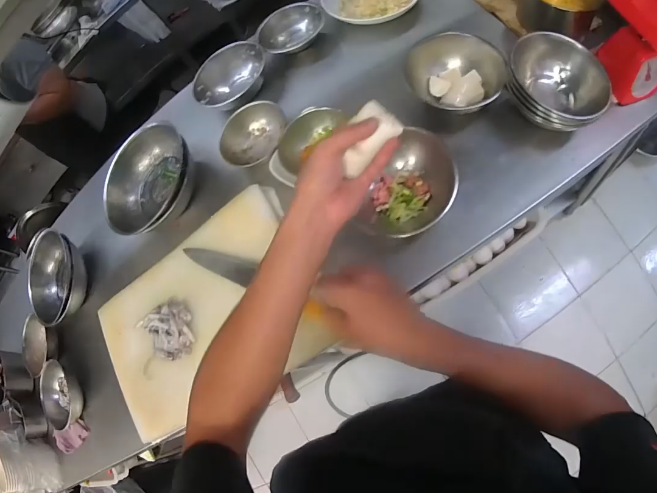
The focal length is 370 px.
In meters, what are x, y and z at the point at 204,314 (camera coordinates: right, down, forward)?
(-0.211, 0.114, 0.605)

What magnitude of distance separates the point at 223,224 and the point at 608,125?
0.718 m

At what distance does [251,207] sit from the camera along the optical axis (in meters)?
0.626

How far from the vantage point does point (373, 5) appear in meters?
0.625

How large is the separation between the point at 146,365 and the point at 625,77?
3.265 feet

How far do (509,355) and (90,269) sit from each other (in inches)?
33.74

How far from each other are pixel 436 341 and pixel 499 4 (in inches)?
26.84

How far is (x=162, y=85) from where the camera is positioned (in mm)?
1779

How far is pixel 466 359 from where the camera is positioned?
12.77 inches

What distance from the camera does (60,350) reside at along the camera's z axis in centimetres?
71.3

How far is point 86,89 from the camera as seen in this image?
980 millimetres

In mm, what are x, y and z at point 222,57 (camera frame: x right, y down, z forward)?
(-228, -394, 690)

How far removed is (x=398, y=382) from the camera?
1142 mm

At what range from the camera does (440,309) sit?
53.04 inches

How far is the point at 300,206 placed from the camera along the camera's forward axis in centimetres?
36.0

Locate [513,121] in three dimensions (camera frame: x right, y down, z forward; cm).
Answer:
(30.6, -21.3, 54.6)
